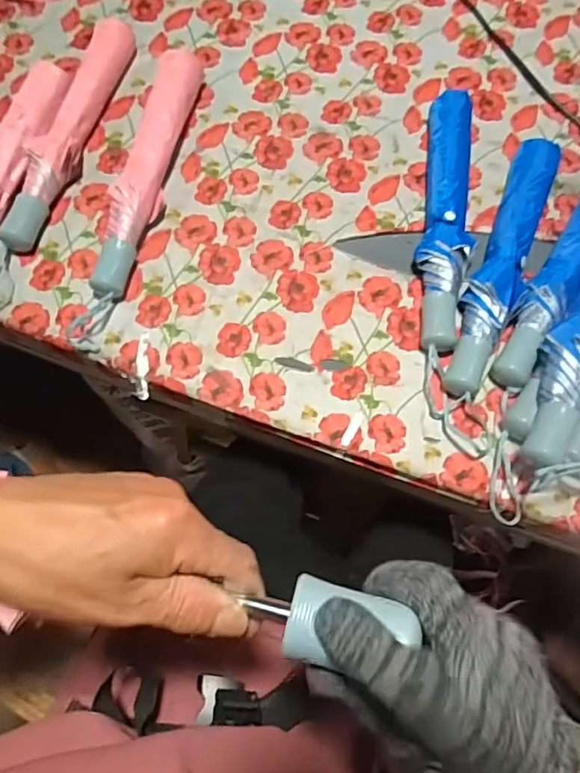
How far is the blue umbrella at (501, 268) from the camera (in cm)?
61.7
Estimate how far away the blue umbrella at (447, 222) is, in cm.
64.1
